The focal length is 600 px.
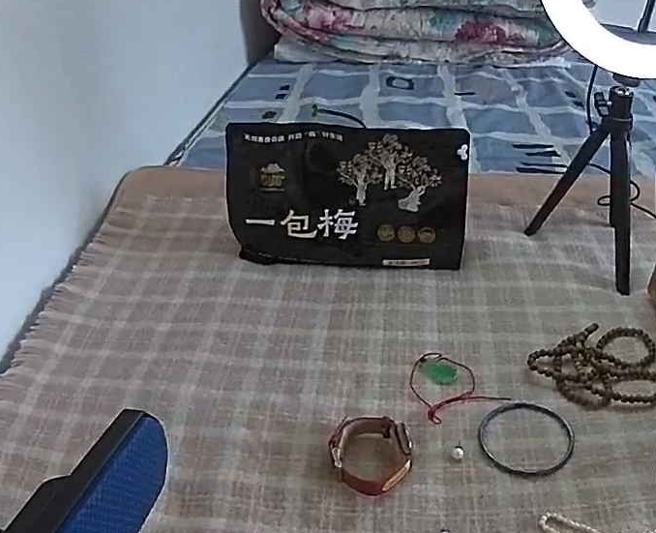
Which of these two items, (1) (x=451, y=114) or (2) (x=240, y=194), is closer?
(2) (x=240, y=194)

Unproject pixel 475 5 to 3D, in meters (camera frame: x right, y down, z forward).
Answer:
(0.315, -0.580, 1.204)

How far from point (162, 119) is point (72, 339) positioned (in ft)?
1.53

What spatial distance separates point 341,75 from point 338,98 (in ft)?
0.51

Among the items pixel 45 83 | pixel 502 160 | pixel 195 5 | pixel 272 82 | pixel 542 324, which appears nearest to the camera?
pixel 542 324

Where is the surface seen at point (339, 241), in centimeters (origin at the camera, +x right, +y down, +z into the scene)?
(1.1, -2.5, 59.6)

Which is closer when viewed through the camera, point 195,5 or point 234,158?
point 234,158

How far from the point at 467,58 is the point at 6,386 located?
1.16 m

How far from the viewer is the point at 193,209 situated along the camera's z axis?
716 mm

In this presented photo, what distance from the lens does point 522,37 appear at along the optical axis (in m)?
1.23

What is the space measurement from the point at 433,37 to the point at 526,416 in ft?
3.41

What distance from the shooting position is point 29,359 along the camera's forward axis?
0.50m

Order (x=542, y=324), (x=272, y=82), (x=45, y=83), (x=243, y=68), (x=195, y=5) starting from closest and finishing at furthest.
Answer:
(x=542, y=324), (x=45, y=83), (x=195, y=5), (x=272, y=82), (x=243, y=68)

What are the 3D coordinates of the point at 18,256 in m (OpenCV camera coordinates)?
(-0.311, -0.008, 0.541)

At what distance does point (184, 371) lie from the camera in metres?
0.49

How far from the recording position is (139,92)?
794 millimetres

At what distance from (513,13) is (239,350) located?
106.0 cm

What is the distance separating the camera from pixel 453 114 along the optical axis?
100.4cm

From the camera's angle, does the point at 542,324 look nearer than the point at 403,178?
Yes

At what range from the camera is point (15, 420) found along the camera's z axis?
0.44 m

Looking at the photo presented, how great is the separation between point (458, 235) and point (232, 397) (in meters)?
0.27

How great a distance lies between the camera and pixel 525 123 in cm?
98.0

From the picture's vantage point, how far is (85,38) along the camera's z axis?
626 millimetres
